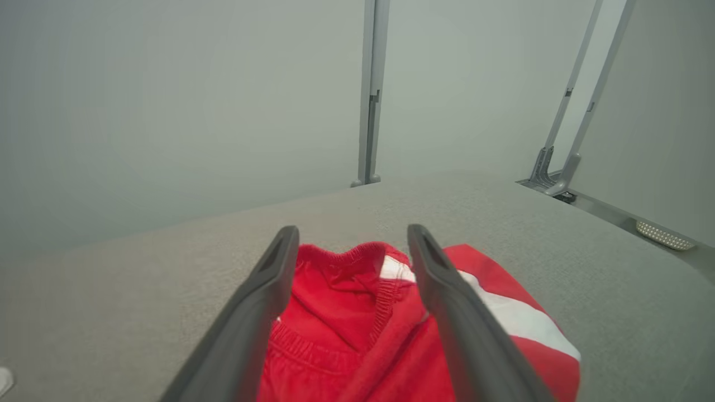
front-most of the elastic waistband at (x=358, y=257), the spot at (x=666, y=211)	elastic waistband at (x=358, y=257)
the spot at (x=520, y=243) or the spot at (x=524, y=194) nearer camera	spot at (x=520, y=243)
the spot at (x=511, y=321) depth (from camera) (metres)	0.20
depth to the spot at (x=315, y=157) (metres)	0.76
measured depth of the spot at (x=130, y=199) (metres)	0.59
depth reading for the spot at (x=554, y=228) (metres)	0.42
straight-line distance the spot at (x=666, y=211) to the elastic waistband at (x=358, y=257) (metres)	1.16
